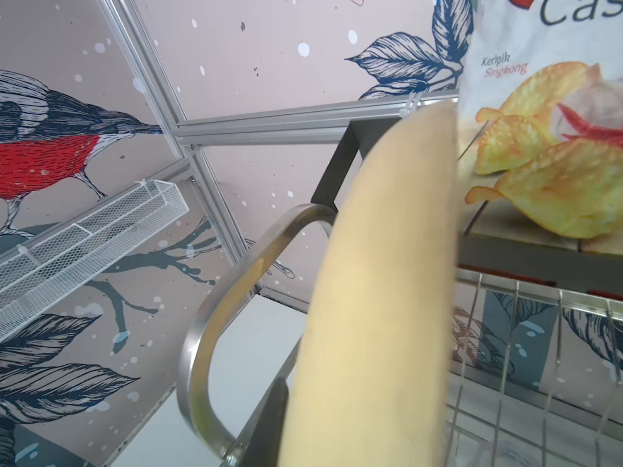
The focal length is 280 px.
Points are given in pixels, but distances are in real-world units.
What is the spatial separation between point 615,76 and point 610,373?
0.410 meters

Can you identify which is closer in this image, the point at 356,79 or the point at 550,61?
the point at 550,61

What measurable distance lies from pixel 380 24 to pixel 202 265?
57.7 centimetres

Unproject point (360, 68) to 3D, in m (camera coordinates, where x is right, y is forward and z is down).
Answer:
(0.060, 0.338, -0.188)

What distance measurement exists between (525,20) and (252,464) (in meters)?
0.251

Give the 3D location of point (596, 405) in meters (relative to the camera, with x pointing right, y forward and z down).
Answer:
(0.413, 0.405, 0.233)

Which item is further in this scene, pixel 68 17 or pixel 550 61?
pixel 68 17

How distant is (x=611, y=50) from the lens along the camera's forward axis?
0.502 ft

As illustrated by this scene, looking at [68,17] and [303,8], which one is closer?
[303,8]

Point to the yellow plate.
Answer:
[380,288]

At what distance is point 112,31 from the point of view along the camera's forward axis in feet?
1.524

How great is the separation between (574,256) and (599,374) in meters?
0.370

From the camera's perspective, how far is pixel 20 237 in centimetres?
42.0

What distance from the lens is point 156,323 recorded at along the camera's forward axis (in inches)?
23.81

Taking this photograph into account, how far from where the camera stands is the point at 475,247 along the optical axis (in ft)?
0.643

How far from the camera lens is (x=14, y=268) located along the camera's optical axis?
38.7 cm

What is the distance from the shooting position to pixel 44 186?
43.3 centimetres

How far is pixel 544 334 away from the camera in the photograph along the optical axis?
40.0 cm
